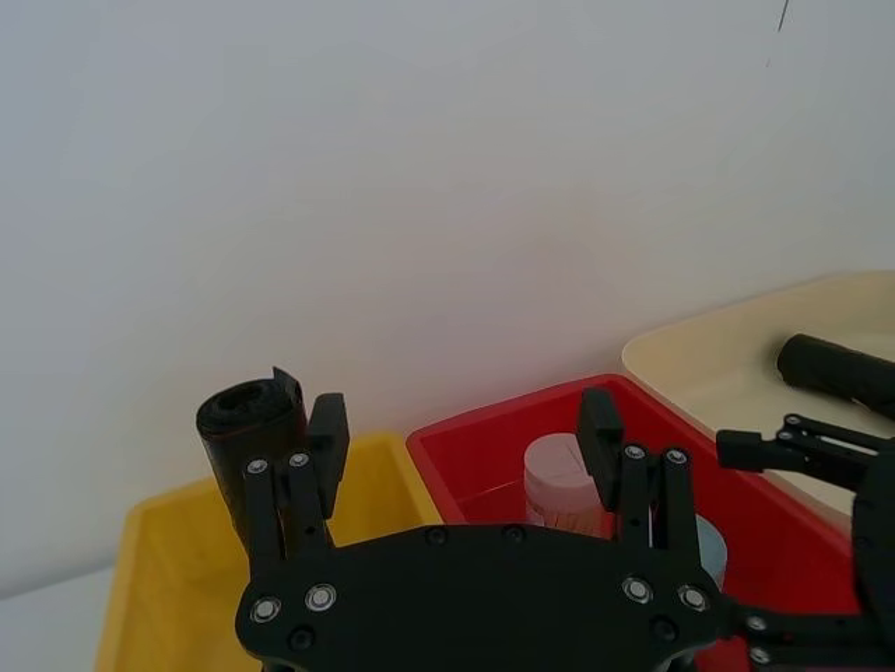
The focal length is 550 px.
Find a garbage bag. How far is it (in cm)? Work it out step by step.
Position in the image: (841, 371)
Endpoints: (833, 396), (848, 349)
Size in the image = sqrt((848 - 833)^2 + (396 - 349)^2) = 49 px
True size: about 4.4 cm
Distance from the camera = focal length * true size / size in the image = 550 * 4.4 / 49 = 49.4 cm
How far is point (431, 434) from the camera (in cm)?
39.3
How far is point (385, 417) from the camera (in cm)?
41.5
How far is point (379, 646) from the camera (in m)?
0.093
